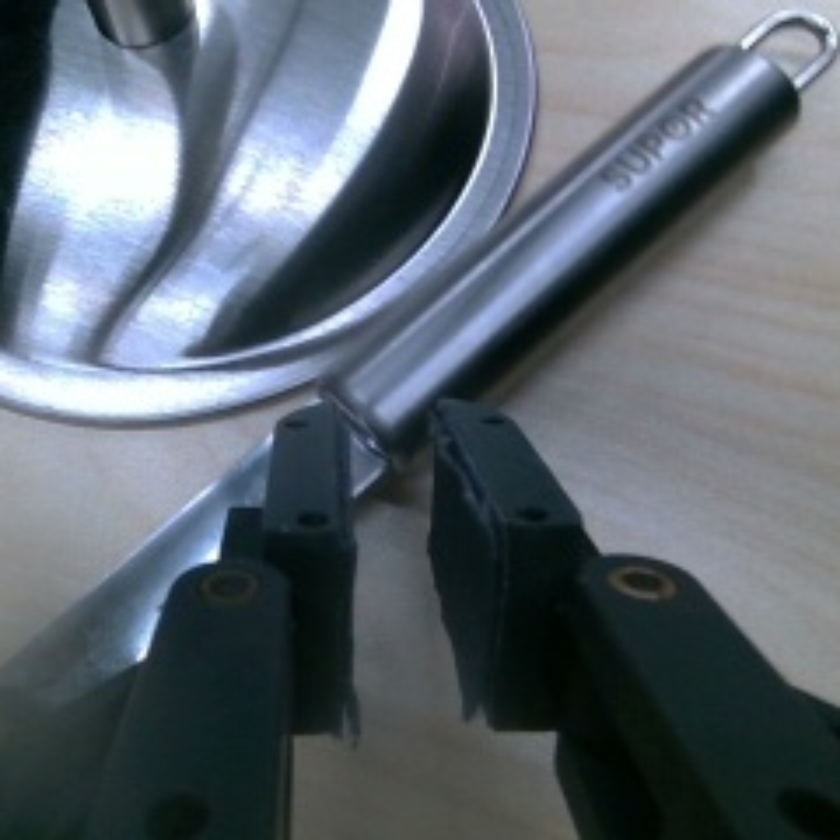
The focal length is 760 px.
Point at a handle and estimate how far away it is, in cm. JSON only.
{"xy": [505, 292], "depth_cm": 12.4}
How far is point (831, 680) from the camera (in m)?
0.111
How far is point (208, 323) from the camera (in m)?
0.134
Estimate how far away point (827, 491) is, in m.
0.121
